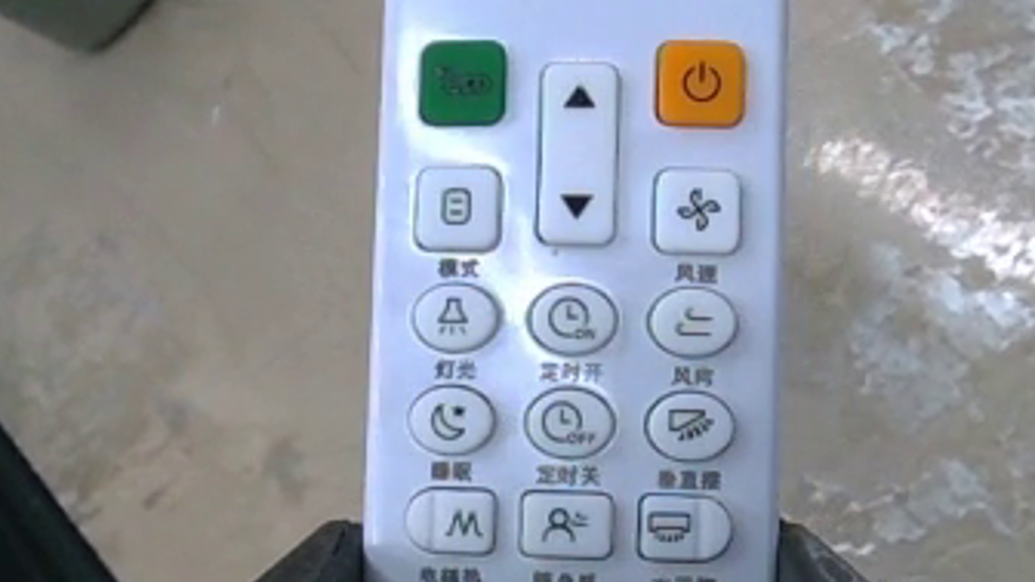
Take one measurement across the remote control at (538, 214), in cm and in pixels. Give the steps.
Physical size ≈ 4.4 cm
Opposite edges: (378, 211), (782, 221)
Size in the image = √((782 - 378)² + (221 - 211)²) = 404 px
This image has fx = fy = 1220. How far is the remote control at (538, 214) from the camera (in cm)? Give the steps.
Depth = focal length · physical size / size in the image = 1220 · 4.4 / 404 = 13.3 cm
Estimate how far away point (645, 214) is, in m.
0.131
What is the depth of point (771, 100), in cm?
13.3
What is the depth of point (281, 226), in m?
0.383
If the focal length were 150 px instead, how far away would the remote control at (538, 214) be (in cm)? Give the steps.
Depth = focal length · physical size / size in the image = 150 · 4.4 / 404 = 1.6 cm
